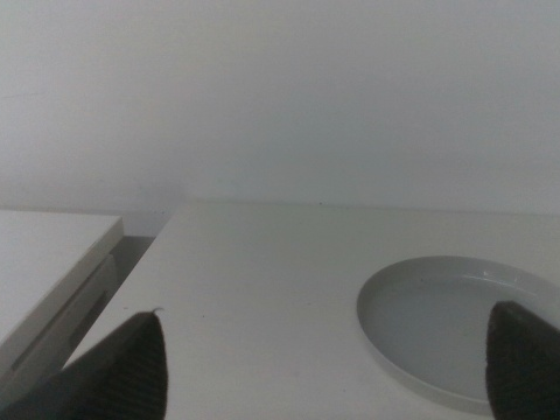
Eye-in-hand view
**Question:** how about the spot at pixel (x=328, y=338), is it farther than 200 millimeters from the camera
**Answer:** yes

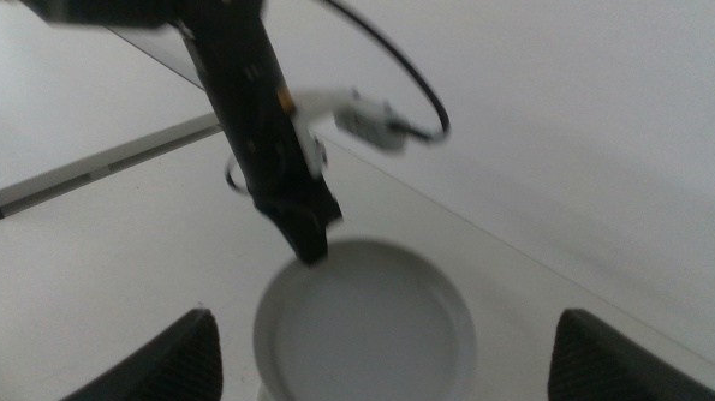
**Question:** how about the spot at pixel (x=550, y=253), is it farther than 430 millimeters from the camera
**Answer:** yes

